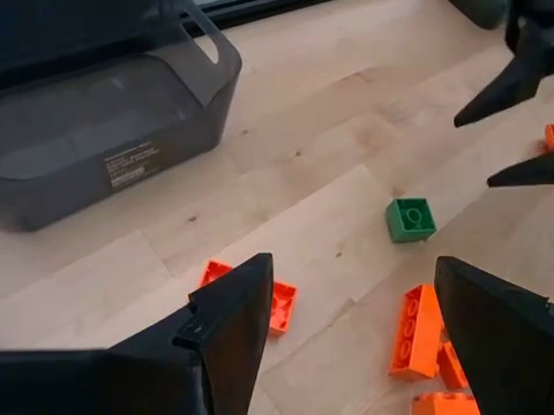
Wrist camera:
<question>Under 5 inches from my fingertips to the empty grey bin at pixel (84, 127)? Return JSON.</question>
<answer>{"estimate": false}</answer>
